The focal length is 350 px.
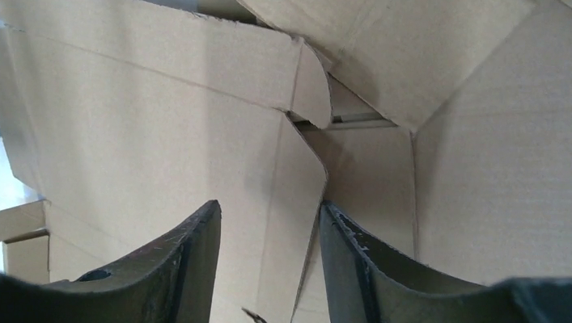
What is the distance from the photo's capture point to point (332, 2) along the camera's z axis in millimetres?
125

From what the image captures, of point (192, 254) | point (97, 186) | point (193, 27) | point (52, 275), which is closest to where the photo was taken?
point (192, 254)

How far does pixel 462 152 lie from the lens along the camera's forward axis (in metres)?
0.126

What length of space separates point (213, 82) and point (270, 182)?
2.05 inches

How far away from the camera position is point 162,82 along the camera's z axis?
175 millimetres

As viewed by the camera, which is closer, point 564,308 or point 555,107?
point 564,308

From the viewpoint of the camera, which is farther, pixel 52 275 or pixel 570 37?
pixel 52 275

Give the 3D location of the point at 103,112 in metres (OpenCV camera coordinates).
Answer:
(-0.109, -0.029, 0.204)

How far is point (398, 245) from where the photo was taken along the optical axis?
137 millimetres

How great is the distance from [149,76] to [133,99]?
21 millimetres

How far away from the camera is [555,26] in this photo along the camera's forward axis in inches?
4.20

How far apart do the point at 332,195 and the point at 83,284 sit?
101mm

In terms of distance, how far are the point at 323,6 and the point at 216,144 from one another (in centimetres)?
8.2

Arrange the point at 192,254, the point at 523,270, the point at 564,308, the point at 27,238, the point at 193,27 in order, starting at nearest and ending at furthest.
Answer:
1. the point at 564,308
2. the point at 192,254
3. the point at 523,270
4. the point at 193,27
5. the point at 27,238

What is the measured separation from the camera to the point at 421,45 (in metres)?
0.118

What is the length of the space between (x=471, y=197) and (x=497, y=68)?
4.6cm

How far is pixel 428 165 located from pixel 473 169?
0.60 inches

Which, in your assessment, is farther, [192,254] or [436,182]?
[436,182]

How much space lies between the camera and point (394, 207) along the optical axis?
0.133m

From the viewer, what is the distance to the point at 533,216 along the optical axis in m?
0.123

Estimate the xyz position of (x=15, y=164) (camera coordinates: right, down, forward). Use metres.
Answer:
(-0.215, 0.002, 0.271)

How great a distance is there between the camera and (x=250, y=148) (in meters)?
0.162

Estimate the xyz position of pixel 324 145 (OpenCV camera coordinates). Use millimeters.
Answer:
(15, -6, 141)
